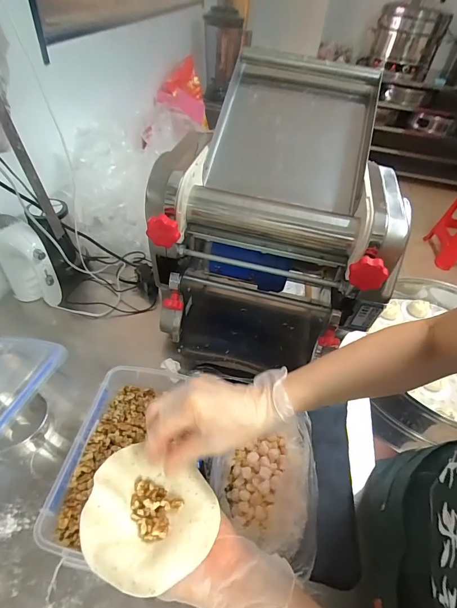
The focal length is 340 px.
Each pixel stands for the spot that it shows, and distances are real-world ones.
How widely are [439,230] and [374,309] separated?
2.32 metres

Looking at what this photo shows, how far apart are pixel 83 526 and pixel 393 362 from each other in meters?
0.35

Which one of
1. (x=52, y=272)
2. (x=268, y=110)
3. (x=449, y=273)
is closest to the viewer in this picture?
(x=268, y=110)

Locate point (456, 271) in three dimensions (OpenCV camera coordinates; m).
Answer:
(1.491, -0.212, 2.202)

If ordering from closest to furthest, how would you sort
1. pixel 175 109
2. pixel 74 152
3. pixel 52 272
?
pixel 52 272 → pixel 74 152 → pixel 175 109

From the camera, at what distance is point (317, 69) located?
22.84 inches

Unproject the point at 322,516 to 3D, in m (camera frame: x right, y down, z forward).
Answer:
(0.141, 0.317, 0.502)

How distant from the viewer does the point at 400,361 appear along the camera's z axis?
0.36m

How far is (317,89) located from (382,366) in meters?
0.51

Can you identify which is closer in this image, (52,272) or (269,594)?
(269,594)

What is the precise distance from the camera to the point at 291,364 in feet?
2.38

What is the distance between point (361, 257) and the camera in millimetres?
436

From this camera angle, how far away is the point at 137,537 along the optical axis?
32.0 cm

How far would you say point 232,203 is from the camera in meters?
0.49

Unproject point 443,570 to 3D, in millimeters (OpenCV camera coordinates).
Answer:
(157, 195, 246)

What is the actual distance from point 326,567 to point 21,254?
708mm

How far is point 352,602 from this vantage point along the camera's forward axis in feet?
1.45

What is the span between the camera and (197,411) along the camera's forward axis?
319 mm

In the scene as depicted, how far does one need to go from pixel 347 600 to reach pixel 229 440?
1.071ft

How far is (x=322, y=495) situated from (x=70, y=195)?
799mm

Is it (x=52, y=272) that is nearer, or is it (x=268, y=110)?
(x=268, y=110)

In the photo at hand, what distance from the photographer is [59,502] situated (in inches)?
17.18

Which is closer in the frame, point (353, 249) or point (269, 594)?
point (269, 594)
